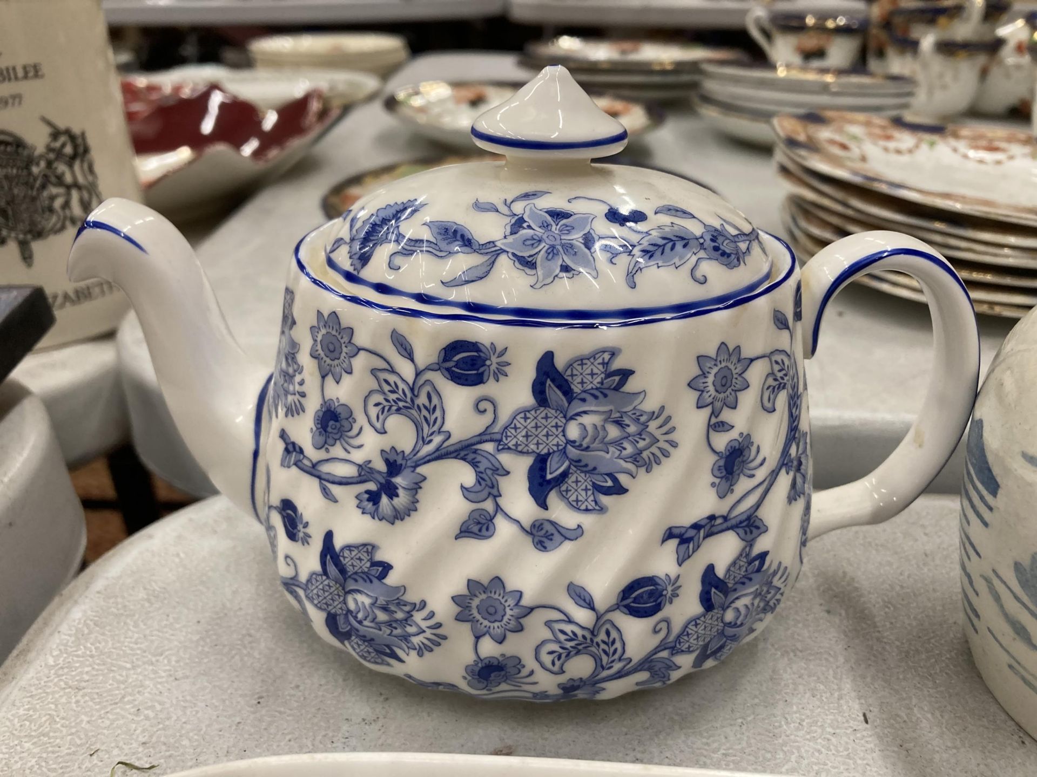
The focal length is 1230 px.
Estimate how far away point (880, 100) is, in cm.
75.0
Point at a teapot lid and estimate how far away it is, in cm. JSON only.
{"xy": [549, 224], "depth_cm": 32.0}
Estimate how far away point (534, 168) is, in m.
0.336
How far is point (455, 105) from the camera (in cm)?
83.8
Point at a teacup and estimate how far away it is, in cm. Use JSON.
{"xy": [807, 38], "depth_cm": 90.1}
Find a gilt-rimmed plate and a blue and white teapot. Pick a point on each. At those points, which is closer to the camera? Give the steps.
Gilt-rimmed plate: at (482, 95), depth ≈ 85.0 cm
Blue and white teapot: at (530, 409), depth ≈ 30.7 cm
Compare the depths: 30.7 < 85.0
Closer to the camera: blue and white teapot
